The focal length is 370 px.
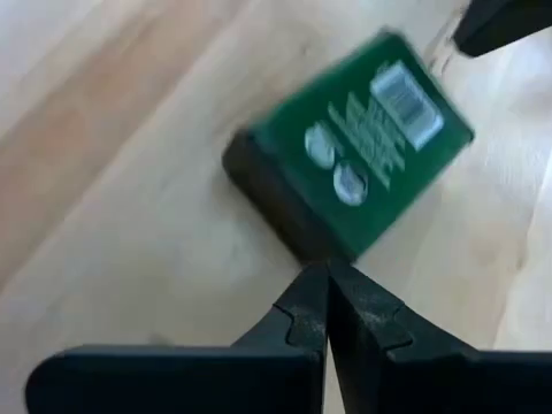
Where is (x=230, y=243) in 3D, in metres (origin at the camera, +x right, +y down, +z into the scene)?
(-0.017, 0.013, 0.138)

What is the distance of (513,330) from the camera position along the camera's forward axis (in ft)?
0.559

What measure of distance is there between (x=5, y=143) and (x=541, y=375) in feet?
0.481

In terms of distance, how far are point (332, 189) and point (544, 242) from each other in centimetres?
14.2

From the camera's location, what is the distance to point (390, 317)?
2.64 inches

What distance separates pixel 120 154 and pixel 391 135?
9.6 cm

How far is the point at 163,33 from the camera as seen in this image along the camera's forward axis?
147 millimetres

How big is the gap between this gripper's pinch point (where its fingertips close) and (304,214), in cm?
2.2

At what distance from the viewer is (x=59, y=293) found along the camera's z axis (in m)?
0.117

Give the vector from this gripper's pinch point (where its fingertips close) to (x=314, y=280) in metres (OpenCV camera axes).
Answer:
(-0.005, -0.003, -0.022)

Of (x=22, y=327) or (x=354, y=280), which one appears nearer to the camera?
(x=354, y=280)

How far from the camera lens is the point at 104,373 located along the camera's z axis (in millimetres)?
35

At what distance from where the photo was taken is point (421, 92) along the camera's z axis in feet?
0.460

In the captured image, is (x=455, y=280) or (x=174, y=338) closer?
(x=174, y=338)

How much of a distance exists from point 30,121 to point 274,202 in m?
0.085

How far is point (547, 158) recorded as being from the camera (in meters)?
0.203

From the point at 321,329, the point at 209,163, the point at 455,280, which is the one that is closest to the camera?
the point at 321,329

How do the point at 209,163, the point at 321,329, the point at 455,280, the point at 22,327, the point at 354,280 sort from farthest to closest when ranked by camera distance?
the point at 455,280 → the point at 209,163 → the point at 22,327 → the point at 354,280 → the point at 321,329

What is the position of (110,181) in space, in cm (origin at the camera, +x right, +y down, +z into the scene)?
(-5.6, -0.9, 12.9)

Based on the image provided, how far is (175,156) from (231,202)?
0.027 m

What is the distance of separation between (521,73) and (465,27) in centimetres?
9.7

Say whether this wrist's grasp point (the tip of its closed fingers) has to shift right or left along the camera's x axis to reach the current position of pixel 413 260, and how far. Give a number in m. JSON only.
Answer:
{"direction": "right", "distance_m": 0.047}

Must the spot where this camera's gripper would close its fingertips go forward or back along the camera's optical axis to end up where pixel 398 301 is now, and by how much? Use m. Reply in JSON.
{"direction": "back", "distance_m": 0.035}

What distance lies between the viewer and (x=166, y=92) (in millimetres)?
142

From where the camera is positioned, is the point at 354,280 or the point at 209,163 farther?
the point at 209,163

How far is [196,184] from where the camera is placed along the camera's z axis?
0.138m

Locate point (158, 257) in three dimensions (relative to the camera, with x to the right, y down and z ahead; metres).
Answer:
(-0.040, 0.017, 0.129)
